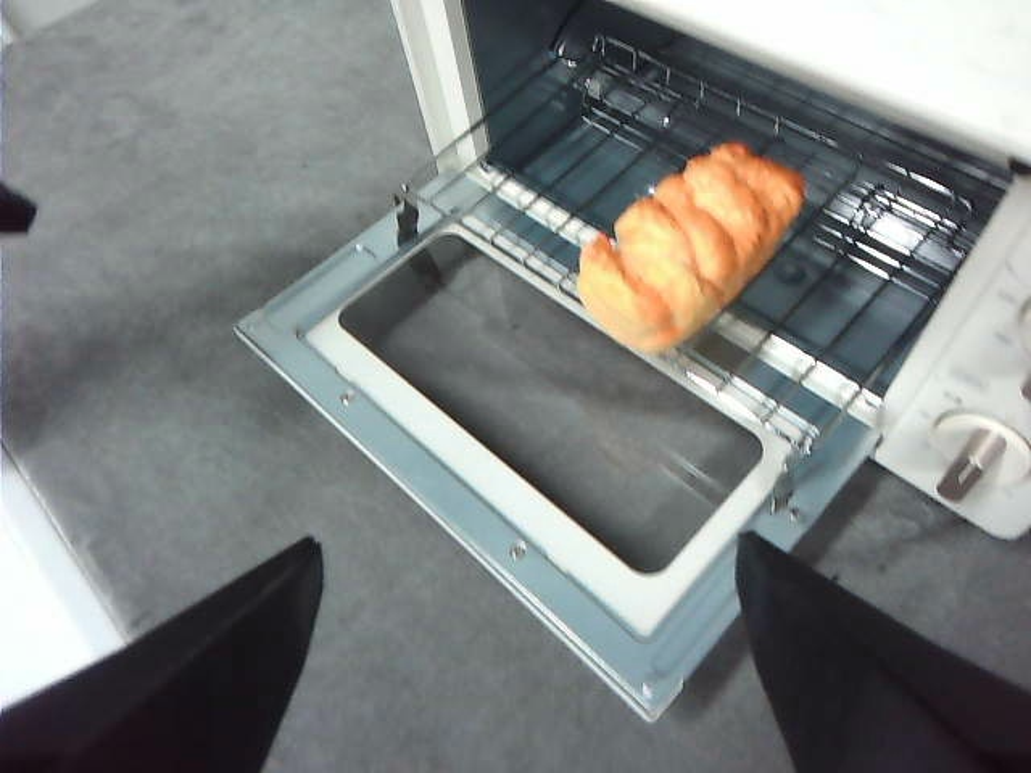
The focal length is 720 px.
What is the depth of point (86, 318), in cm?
46.3
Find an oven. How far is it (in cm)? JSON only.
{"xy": [600, 471], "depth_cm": 37.6}
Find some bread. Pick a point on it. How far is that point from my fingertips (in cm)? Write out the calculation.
Where the fingertips would meet: at (534, 558), depth ≈ 12.3 cm
Bread: at (696, 240), depth ≈ 30.0 cm
Forward = object depth - fingertip depth = 30.0 - 12.3 = 17.7 cm
Right of the fingertips ≈ 6.8 cm
Down from the fingertips ≈ -8.9 cm
Total distance = √(forward² + right² + down²) = √(17.7² + 6.8² + (-8.9)²) = 20.9 cm
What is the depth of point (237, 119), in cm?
55.4
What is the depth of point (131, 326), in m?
0.457
